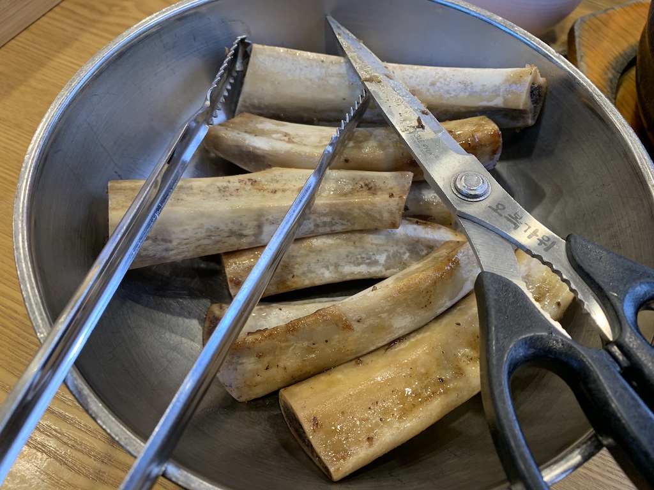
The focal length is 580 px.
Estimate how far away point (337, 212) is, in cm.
24.6
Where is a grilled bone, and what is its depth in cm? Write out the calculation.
Pixel: (341, 86)
Endpoints: (244, 81), (542, 97)
Apparent size = √((542 − 244)² + (97 − 81)²) = 298 px
Physical size ≈ 14.5 cm
Depth = focal length × physical size ÷ apparent size = 580 × 14.5 ÷ 298 = 28.2 cm
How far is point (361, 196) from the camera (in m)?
0.24
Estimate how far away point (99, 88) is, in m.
0.25
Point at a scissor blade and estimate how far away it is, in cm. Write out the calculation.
Pixel: (458, 183)
Endpoints: (327, 18), (609, 337)
Apparent size = √((609 − 327)² + (337 − 18)²) = 426 px
Physical size ≈ 16.5 cm
Depth = focal length × physical size ÷ apparent size = 580 × 16.5 ÷ 426 = 22.5 cm
